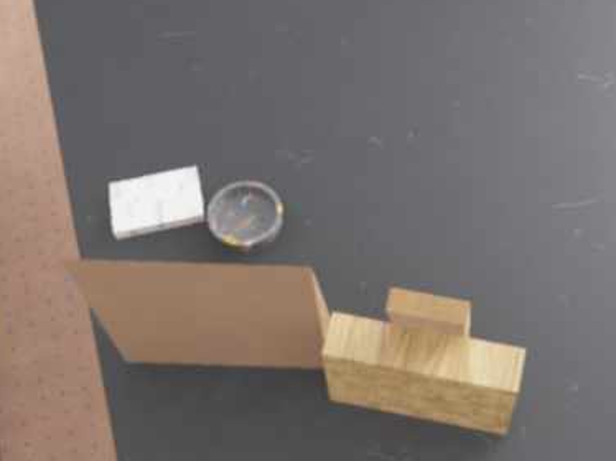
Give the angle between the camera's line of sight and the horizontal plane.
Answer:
59 deg
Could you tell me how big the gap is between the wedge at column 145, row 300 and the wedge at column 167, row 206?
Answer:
74 mm
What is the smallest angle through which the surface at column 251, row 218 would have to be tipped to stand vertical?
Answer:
90 deg
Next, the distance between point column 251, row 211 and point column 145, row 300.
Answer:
178 mm
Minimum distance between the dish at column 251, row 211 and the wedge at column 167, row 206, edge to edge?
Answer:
5 mm
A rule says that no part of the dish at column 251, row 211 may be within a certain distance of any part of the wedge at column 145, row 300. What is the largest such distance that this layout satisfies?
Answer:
60 mm
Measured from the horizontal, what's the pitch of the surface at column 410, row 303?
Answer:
16 deg
